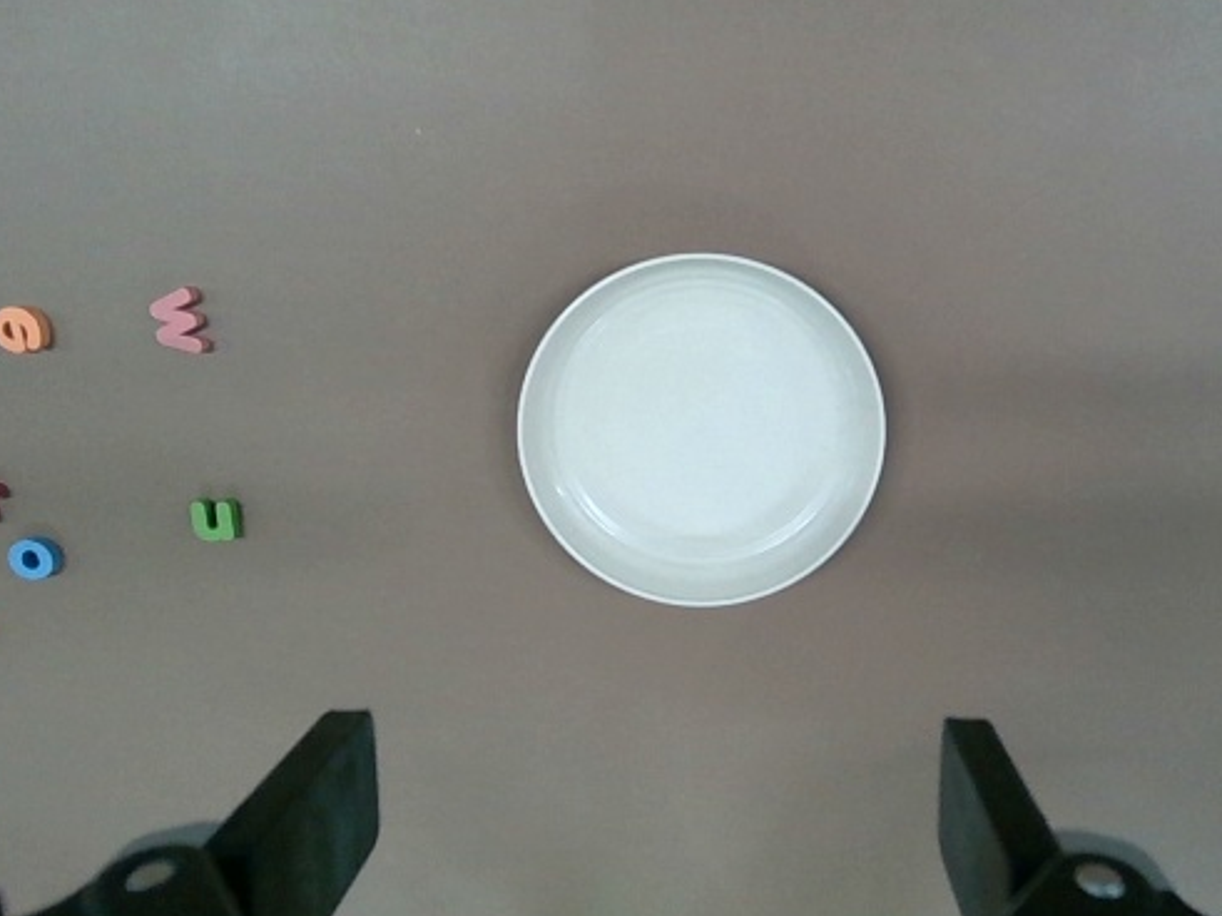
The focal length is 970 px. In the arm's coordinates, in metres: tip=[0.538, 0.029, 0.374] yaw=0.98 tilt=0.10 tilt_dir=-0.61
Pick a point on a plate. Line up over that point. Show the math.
Plate: at (700, 399)
Where the gripper would land: (704, 354)
Error right in the image ≈ -0.003 m
Error up in the image ≈ -0.026 m
Image right, in the arm's axes = (cos(yaw), sin(yaw)) = (cos(0.98), sin(0.98)) = (0.557, 0.830)
Image up, in the arm's axes = (-sin(yaw), cos(yaw)) = (-0.830, 0.557)
Move = error right · image right + error up · image up = -0.003 · (0.557, 0.830) + (-0.026) · (-0.830, 0.557) = (0.020, -0.017) m
Target = tip + move = (0.538, 0.029) + (0.020, -0.017) = (0.558, 0.012) m
Distance to move = √(0.020² + (-0.017)²) = 0.026 m
Lined up before moving (within 0.02 m)? 0.026 ≥ 0.02, so no
